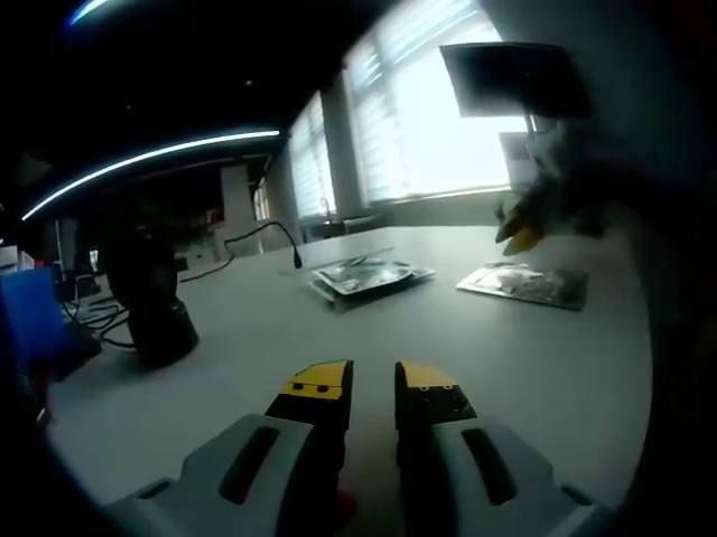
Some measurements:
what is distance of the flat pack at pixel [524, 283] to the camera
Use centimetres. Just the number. 25.9
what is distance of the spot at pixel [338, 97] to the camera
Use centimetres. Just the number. 218.9
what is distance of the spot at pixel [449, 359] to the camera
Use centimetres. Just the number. 16.1
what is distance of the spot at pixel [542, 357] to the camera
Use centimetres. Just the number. 12.4
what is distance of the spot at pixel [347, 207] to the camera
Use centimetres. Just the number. 251.0
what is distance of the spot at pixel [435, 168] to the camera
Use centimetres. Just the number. 154.0
